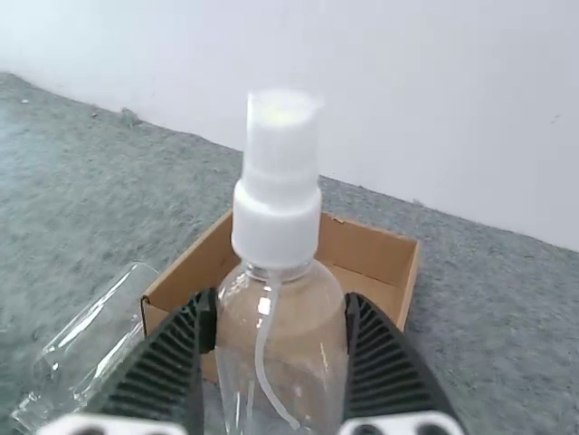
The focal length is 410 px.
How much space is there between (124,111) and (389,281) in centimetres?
43.9

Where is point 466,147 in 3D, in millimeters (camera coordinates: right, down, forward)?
(183, -77, 447)

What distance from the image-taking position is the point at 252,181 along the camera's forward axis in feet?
0.299

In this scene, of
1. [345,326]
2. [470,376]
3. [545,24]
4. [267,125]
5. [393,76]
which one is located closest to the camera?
[267,125]

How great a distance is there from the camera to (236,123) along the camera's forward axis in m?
0.535

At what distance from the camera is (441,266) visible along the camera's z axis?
40.1 cm

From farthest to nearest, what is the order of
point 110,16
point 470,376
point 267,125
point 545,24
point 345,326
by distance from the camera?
point 110,16
point 545,24
point 470,376
point 345,326
point 267,125

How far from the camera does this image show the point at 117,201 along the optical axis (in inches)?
16.47

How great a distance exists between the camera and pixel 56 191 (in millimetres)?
419

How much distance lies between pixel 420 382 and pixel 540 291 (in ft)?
1.208

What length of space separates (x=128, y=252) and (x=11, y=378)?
13.1 cm

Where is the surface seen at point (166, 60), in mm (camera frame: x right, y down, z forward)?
(-169, -203, 526)

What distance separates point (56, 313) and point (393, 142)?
37.0 cm

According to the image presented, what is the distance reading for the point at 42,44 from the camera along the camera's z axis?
1.929ft

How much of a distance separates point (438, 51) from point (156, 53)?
347 mm

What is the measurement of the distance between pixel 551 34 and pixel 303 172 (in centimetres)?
39.8

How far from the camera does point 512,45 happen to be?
38.8 cm

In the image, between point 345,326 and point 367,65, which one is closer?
point 345,326

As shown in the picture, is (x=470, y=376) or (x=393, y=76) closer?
(x=470, y=376)

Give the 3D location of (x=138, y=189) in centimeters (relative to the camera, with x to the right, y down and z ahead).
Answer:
(-17.2, -3.1, 44.1)

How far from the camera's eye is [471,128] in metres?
0.436

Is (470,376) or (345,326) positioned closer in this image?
(345,326)

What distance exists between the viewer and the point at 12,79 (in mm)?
631
